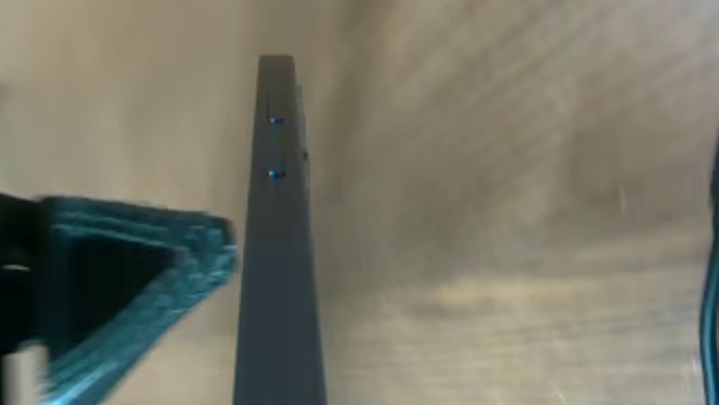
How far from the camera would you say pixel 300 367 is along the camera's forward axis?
0.08 m

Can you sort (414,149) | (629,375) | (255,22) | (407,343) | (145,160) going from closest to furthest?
(629,375), (414,149), (407,343), (255,22), (145,160)

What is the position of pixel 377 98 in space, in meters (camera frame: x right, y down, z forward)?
(0.008, -0.048, 0.324)

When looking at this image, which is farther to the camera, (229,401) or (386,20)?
(229,401)

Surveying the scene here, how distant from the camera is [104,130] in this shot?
0.61 metres

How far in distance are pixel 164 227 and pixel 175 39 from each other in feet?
1.03

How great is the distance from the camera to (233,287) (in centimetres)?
46.1

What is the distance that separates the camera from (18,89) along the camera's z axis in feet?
2.67

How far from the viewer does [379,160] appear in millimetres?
329

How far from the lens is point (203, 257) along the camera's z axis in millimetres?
184

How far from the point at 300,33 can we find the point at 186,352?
291mm

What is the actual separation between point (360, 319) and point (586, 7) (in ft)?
0.61

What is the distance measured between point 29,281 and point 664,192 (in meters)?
0.20

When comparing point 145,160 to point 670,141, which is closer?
point 670,141

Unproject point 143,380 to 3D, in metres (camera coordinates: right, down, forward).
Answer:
(-0.200, 0.164, 0.625)

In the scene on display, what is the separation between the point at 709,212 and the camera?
21.8 cm

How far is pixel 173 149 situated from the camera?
501 millimetres

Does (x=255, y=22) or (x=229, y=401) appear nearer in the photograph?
(x=255, y=22)

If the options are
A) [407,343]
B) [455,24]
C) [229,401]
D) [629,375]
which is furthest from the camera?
[229,401]

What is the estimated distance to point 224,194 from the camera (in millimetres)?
450

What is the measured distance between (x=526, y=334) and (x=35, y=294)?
0.594 ft

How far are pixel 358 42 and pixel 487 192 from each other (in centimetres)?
9.9

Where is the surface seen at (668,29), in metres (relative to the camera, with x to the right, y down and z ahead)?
(0.093, -0.052, 0.221)
